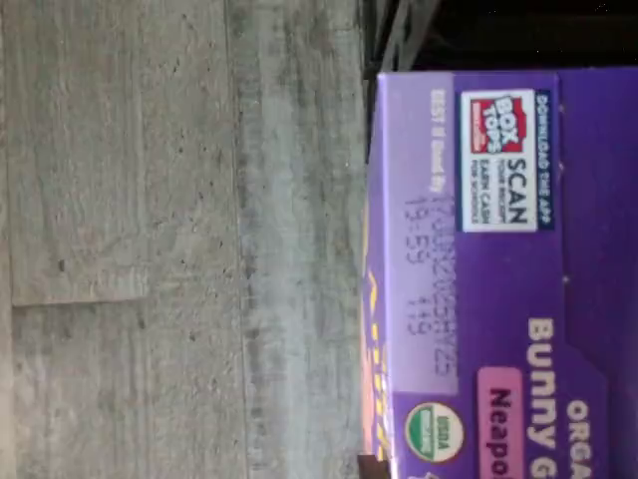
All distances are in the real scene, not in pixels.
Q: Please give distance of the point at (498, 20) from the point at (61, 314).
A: about 30.0 cm
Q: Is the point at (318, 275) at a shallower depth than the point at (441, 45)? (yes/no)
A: no
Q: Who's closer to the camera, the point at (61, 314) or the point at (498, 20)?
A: the point at (498, 20)
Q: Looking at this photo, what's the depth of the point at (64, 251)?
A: about 37.8 cm
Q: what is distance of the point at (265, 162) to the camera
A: about 38.4 cm
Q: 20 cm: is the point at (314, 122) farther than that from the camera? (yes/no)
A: yes
